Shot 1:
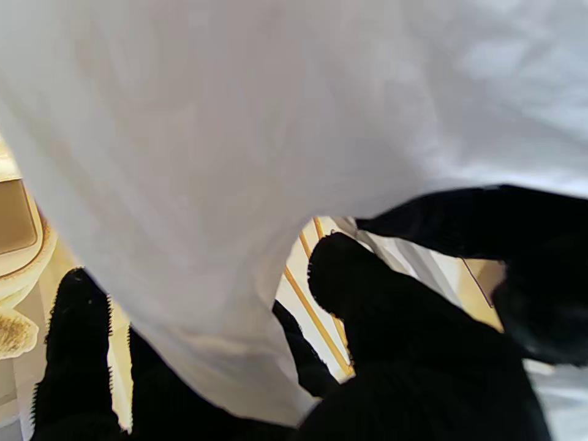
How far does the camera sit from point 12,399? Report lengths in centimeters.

28.6 cm

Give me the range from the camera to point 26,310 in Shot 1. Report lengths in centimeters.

32.1 cm

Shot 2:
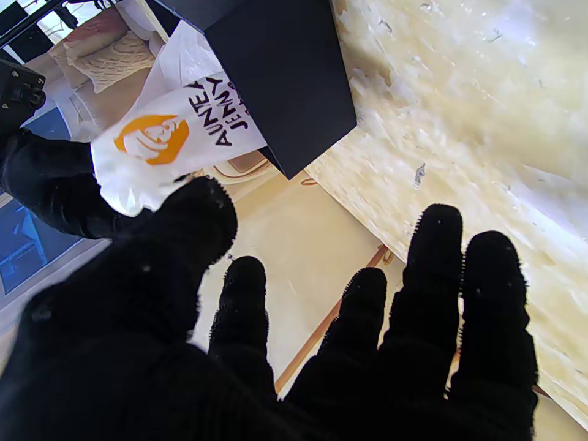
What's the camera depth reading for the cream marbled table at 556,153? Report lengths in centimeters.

14.0 cm

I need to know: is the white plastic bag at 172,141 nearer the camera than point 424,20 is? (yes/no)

No

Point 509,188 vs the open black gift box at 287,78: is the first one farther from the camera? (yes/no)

No

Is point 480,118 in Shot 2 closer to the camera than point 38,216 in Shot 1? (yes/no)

Yes

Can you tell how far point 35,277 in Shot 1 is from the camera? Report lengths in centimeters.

34.0 cm

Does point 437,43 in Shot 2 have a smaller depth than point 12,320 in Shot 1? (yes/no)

Yes

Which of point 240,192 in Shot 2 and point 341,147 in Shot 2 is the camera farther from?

Point 240,192 in Shot 2

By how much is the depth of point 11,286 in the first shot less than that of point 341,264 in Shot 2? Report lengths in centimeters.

19.8 cm

